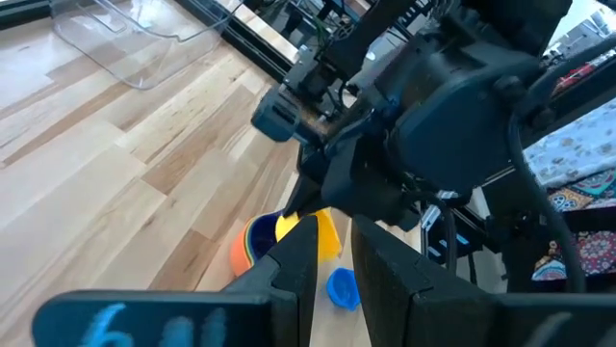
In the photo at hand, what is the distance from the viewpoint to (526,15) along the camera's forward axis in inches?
7.70

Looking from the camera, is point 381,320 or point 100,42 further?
point 100,42

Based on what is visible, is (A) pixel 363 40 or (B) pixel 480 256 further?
(B) pixel 480 256

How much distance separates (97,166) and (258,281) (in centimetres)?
37.9

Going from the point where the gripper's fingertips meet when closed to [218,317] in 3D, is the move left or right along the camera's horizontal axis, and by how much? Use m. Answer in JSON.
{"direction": "left", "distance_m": 0.021}

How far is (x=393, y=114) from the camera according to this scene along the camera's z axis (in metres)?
0.227

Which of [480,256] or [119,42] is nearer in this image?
[119,42]

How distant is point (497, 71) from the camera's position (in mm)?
151

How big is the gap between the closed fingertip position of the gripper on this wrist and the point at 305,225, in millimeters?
20

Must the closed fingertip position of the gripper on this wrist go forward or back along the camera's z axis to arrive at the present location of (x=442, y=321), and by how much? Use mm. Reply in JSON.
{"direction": "back", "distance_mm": 60}

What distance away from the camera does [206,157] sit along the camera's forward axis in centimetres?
45.4

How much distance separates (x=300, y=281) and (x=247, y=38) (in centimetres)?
70.2

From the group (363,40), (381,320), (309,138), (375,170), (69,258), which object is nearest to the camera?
(381,320)

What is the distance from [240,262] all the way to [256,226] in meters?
0.045

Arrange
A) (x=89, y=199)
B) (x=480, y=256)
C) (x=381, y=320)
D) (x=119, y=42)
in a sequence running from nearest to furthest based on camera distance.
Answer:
(x=381, y=320)
(x=89, y=199)
(x=119, y=42)
(x=480, y=256)

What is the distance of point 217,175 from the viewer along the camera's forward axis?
1.470 ft

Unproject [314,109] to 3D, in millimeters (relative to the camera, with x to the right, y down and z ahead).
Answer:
(9, -146, 680)

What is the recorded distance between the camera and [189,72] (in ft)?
1.728

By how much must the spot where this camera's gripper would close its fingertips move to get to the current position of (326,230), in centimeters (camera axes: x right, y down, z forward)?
(0.8, 3.9, 22.5)

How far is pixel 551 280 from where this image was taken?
2095 millimetres

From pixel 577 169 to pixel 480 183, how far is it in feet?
10.633

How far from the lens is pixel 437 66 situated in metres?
0.176

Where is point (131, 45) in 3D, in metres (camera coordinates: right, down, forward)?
(-0.225, -0.164, 0.390)

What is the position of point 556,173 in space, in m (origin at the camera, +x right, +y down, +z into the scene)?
(2.217, -0.022, 2.772)

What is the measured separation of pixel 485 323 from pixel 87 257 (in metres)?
0.363

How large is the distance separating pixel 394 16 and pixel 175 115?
37.3 cm

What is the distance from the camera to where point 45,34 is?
40.8cm
